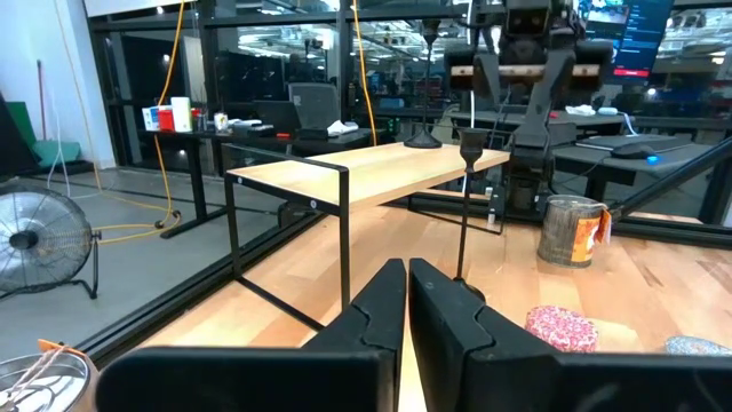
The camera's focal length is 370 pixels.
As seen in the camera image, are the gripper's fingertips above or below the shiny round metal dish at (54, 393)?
above
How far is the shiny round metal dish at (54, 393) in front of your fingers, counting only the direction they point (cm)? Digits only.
12.5
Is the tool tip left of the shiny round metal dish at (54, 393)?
no
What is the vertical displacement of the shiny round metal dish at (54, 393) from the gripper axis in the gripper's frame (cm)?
down 17.9
